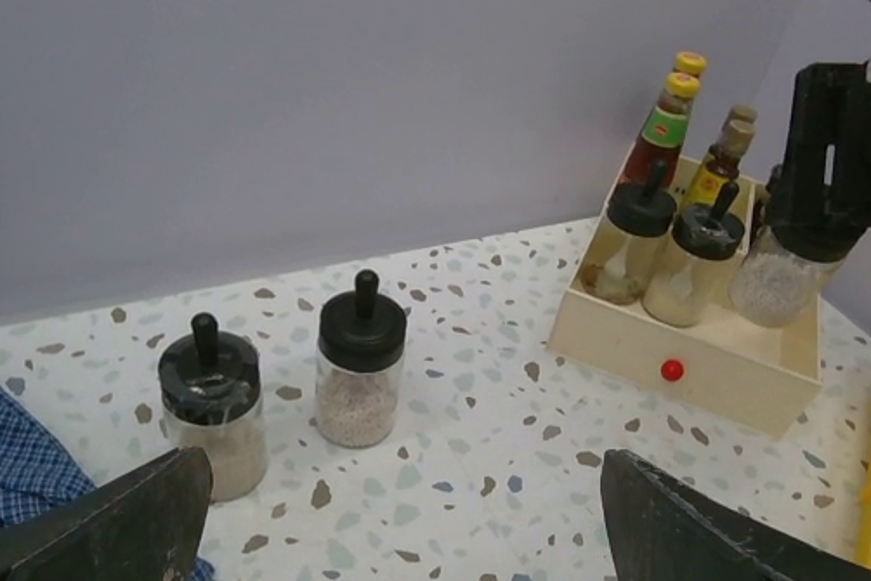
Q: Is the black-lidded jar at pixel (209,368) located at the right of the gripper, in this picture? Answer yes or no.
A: no
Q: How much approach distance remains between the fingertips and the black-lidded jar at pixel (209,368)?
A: 19 cm
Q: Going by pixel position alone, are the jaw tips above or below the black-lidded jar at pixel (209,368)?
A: below
